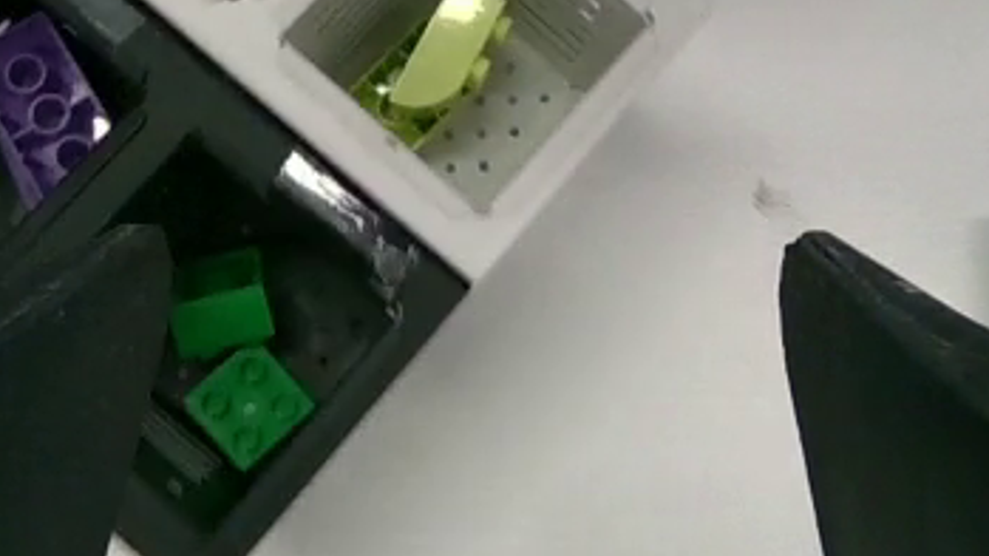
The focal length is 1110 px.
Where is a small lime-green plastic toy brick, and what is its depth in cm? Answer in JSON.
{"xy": [250, 404], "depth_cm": 36.8}
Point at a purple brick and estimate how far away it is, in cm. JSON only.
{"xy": [38, 95], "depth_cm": 36.4}
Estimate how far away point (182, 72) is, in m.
0.30
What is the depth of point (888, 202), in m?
0.44
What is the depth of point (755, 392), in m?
0.43
